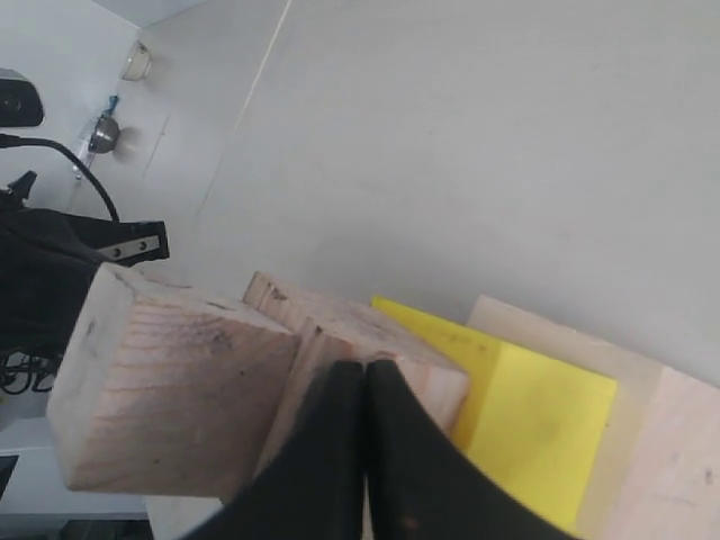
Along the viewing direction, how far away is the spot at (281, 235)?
Around 580 mm.
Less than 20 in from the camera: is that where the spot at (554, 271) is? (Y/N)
Y
